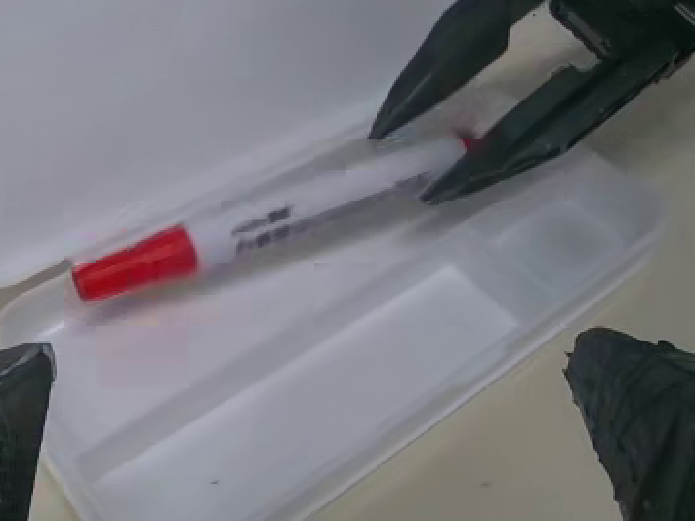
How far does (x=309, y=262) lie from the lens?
0.231 m

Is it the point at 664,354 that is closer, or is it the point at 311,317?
the point at 664,354

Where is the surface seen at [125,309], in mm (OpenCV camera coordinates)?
(-62, 14, 209)

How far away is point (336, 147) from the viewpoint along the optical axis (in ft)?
0.834

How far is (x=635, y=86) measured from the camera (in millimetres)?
229

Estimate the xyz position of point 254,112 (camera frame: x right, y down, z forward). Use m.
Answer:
(-0.028, -0.044, 0.231)

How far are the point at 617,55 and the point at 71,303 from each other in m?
0.169

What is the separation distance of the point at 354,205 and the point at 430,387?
0.062 metres

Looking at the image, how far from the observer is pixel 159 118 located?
21.0 centimetres

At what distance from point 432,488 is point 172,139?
11.7cm

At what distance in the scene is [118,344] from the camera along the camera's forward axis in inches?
7.92

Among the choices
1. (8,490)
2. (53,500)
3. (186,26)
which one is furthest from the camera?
(186,26)

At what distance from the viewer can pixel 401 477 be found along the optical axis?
0.630 feet

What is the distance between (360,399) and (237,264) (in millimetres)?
54

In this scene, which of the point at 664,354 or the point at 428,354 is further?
the point at 428,354

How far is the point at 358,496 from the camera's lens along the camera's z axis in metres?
0.187

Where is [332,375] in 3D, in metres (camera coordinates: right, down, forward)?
(-0.004, 0.031, 0.207)

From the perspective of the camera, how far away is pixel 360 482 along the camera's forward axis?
0.621ft

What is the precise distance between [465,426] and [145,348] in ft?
0.286

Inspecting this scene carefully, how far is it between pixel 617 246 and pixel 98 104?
0.165m

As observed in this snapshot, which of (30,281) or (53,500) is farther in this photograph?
(30,281)

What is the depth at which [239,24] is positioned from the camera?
218 millimetres

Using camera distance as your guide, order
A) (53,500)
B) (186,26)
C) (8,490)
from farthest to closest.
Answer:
(186,26) → (53,500) → (8,490)
